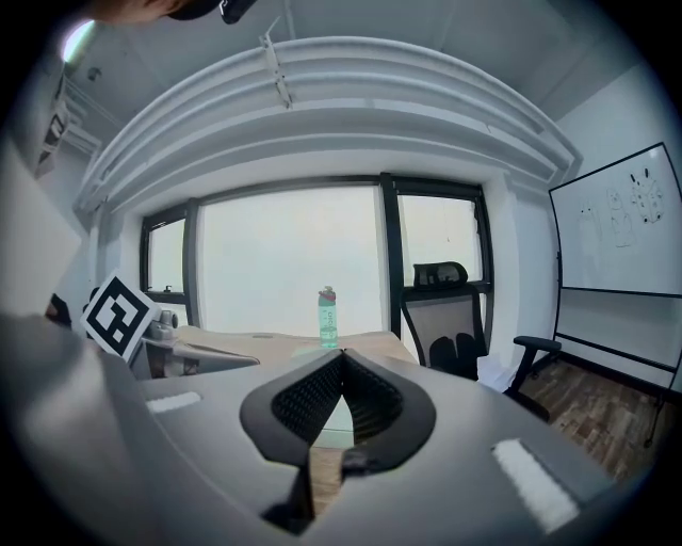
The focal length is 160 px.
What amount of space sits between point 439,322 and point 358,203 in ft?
3.132

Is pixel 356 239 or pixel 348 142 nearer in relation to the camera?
pixel 348 142

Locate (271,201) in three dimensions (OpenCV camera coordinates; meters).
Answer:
(-0.571, -0.541, 1.149)

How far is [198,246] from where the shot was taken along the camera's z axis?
1132 millimetres

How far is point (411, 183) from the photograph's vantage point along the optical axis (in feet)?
3.504

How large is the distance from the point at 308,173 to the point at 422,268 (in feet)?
3.264

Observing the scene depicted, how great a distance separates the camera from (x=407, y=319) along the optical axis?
772 mm

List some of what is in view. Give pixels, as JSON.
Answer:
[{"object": "folder", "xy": [335, 415]}]

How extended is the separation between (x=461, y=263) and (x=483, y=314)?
1.668 ft

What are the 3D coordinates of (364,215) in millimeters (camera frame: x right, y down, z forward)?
(156, -395, 1142)

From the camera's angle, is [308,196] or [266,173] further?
[308,196]

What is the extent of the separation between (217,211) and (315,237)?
0.938 meters

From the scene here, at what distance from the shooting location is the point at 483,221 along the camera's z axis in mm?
1073

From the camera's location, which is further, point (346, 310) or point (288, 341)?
point (346, 310)

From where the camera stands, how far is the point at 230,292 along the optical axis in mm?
1132

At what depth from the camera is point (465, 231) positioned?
111.5 centimetres

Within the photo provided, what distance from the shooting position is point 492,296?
1.040 metres

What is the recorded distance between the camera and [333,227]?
1139 millimetres
